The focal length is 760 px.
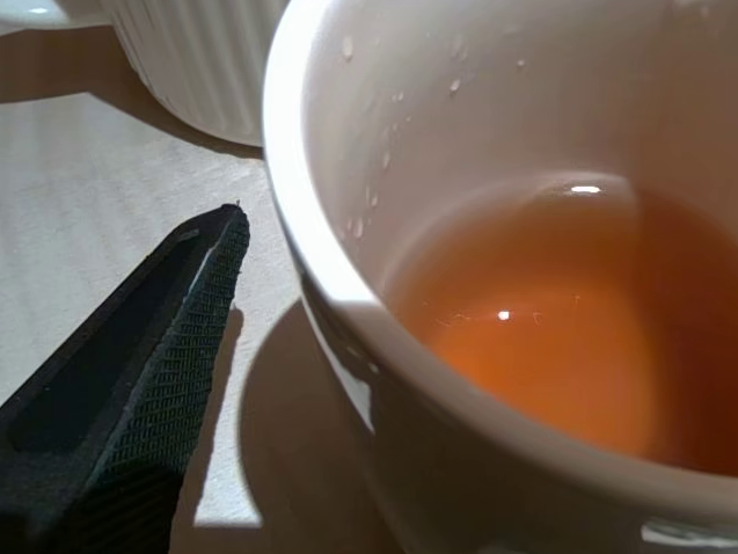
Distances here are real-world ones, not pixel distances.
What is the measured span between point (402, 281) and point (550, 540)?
65 millimetres

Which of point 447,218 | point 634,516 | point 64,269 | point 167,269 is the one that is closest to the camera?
point 634,516

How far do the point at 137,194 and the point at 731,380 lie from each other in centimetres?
14.1

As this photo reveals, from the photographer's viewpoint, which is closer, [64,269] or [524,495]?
[524,495]

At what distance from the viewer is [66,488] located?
0.075 metres

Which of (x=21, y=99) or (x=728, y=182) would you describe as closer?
(x=728, y=182)

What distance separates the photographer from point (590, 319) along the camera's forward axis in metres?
0.137

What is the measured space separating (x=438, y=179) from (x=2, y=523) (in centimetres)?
8.0

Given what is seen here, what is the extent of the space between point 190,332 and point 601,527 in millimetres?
59

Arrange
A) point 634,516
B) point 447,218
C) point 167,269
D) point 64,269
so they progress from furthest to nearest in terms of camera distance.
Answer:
point 64,269 → point 447,218 → point 167,269 → point 634,516

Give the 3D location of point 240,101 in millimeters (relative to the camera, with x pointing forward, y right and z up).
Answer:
(183, -30, 42)

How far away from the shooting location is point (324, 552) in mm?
143

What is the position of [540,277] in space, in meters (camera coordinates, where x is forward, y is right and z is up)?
(0.137, 0.032, 0.000)

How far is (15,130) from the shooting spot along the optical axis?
0.205 metres

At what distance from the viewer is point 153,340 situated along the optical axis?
9.2 centimetres

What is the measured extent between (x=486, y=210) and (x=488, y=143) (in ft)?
0.040

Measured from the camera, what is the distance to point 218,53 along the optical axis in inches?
6.82

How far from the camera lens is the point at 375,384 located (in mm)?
63

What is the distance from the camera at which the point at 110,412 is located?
8.3cm

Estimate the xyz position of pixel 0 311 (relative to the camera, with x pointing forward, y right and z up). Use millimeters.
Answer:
(177, -81, -7)

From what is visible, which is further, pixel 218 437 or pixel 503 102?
pixel 218 437

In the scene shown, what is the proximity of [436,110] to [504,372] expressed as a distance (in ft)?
0.161

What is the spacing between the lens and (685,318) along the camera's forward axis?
13.0 cm
